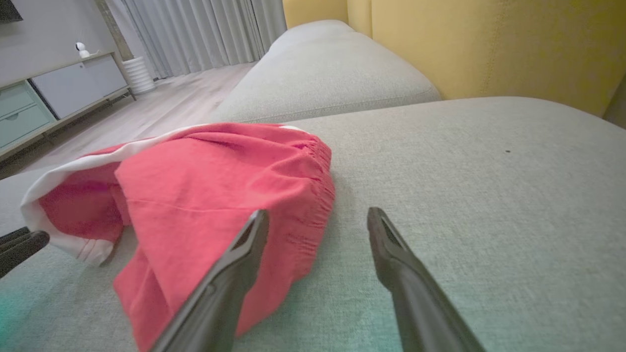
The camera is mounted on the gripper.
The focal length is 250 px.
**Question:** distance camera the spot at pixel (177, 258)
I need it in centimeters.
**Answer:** Around 10.7 cm.

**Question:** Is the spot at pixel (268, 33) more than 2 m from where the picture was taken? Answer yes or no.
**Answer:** yes

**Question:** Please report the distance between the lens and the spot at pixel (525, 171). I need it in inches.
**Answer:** Looks like 7.9 in.

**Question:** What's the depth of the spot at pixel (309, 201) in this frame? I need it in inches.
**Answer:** About 5.3 in from the camera.

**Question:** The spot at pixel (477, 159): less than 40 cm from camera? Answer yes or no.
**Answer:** yes

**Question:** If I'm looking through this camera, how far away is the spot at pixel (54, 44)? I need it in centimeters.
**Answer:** It's roughly 217.3 cm from the lens.

